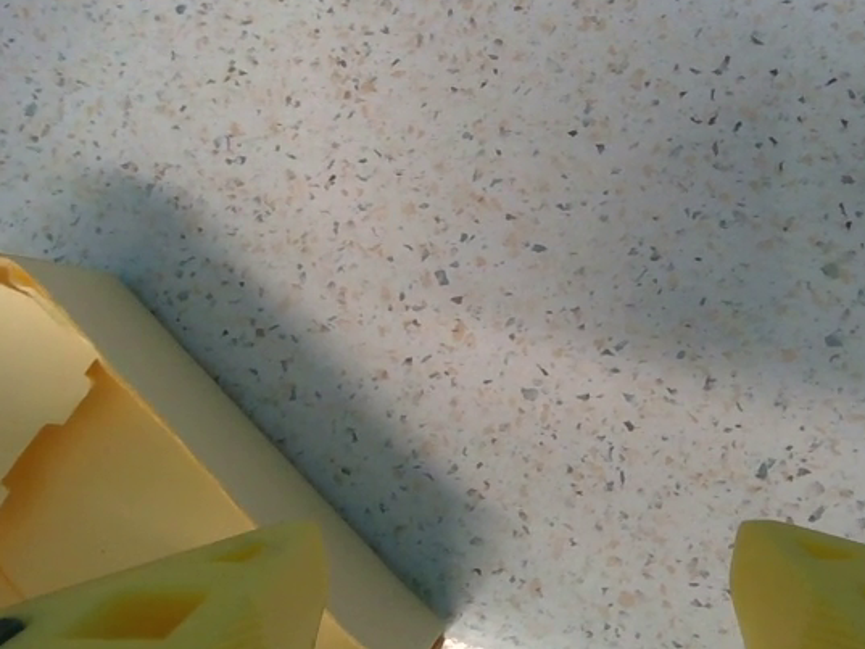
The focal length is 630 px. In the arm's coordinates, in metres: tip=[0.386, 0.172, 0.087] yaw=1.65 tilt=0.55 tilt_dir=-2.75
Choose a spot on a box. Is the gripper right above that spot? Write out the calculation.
Box: at (134, 464)
Where the gripper would land: (579, 465)
Error right in the image: about -0.137 m
Error up in the image: about -0.003 m
Image right, in the arm's axes = (cos(yaw), sin(yaw)) = (cos(1.65), sin(1.65)) = (-0.079, 0.997)
Image up, in the arm's axes = (-sin(yaw), cos(yaw)) = (-0.997, -0.079)
Move = error right * image right + error up * image up = -0.137 * (-0.079, 0.997) + (-0.003) * (-0.997, -0.079) = (0.014, -0.136) m
Target = tip + move = (0.386, 0.172) + (0.014, -0.136) = (0.400, 0.036) m
Distance to move = sqrt(0.014^2 + (-0.136)^2) = 0.137 m
Lined up (within 0.02 m)? 0.137 >= 0.02, so no
